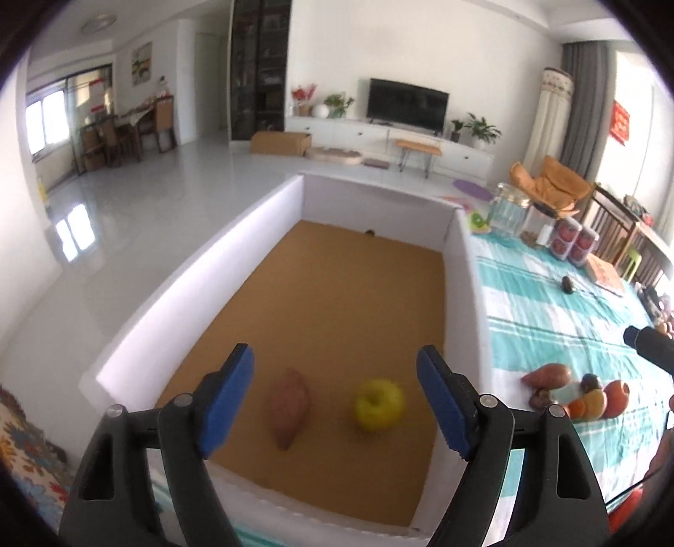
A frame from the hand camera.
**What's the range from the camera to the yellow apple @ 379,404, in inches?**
roughly 8.3 in

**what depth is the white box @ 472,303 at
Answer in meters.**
roughly 0.248 m

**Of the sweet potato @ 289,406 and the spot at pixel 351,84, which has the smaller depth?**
the sweet potato @ 289,406

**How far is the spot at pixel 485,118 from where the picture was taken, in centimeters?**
roughly 209.2 cm

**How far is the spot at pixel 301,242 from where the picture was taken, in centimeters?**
roughly 44.0 cm

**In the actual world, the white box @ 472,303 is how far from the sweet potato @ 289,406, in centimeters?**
roughly 20.9 cm

